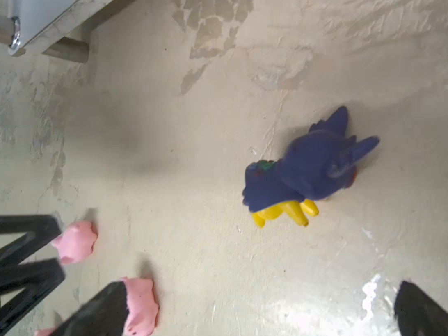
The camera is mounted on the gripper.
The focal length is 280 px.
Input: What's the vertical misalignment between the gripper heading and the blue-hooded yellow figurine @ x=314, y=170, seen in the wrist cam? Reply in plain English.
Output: Shift 1.8cm up to line up.
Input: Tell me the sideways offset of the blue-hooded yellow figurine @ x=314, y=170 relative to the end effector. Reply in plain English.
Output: From here, 2.6cm to the right.
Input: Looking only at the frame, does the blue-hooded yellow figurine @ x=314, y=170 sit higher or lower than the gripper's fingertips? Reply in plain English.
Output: The blue-hooded yellow figurine @ x=314, y=170 is higher in the frame.
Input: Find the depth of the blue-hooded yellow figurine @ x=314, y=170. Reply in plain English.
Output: Roughly 13.1cm.
